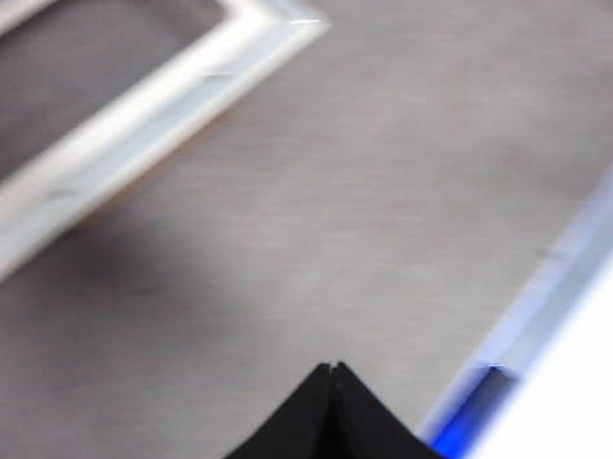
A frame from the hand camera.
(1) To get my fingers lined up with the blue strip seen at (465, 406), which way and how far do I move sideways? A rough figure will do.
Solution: Best guess: 8 cm right.
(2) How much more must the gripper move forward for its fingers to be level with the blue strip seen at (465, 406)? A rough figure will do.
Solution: Roughly 21 cm.
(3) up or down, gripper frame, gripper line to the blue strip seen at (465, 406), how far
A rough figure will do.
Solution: You need 14 cm down.
